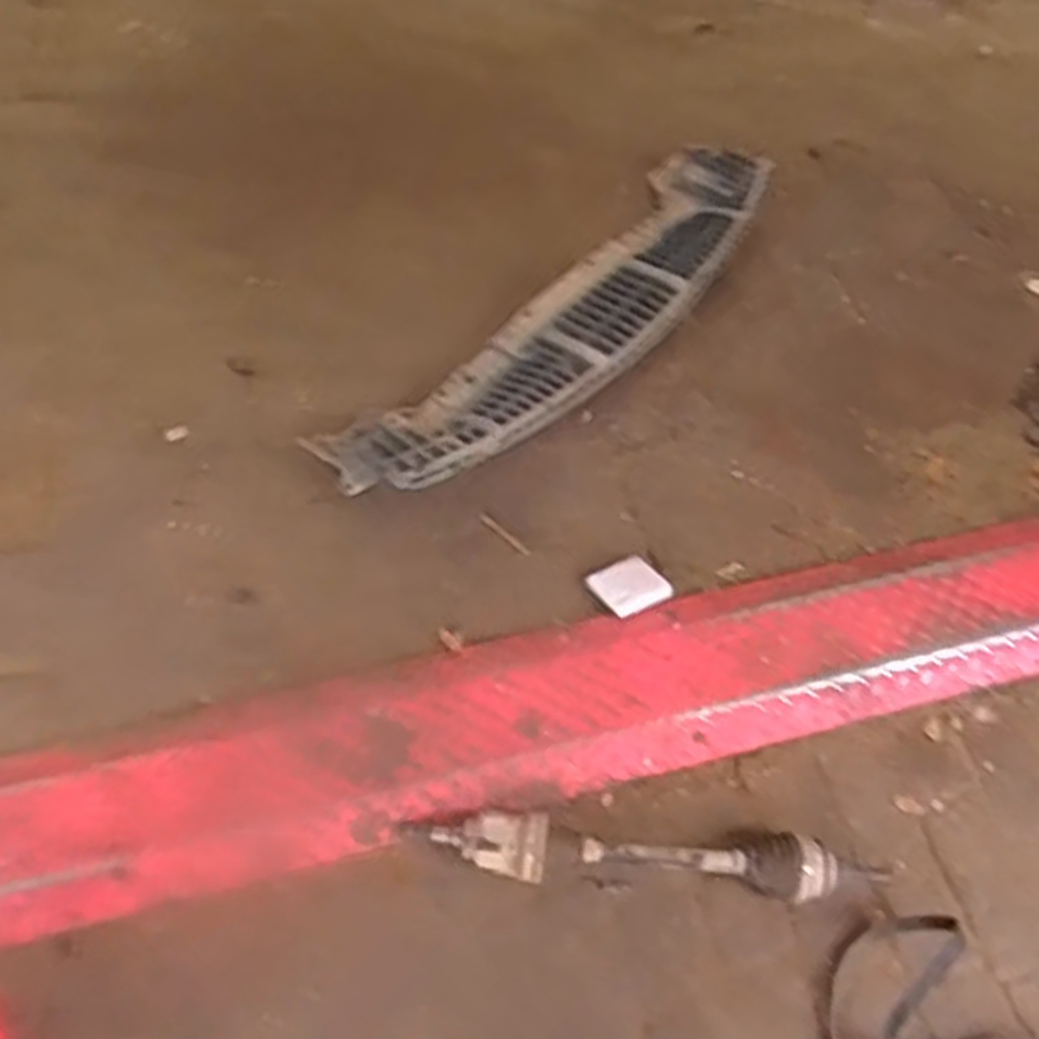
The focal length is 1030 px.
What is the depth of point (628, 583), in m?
1.60
